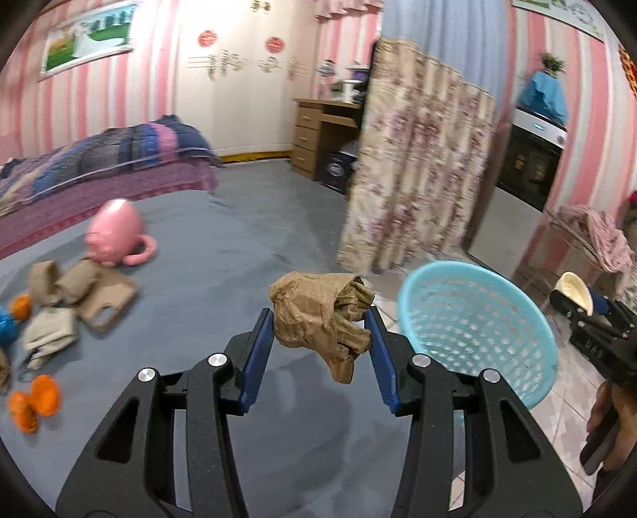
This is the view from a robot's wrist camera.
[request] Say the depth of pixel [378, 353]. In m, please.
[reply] It's roughly 0.09 m from the lens.
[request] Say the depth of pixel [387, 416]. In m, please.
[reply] It's roughly 0.16 m from the lens.
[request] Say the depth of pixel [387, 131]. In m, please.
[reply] It's roughly 0.69 m from the lens.
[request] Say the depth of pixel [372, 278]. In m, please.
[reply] It's roughly 1.08 m from the lens.
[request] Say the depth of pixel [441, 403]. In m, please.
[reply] It's roughly 0.05 m from the lens.
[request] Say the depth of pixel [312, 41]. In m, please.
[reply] It's roughly 2.10 m from the lens.
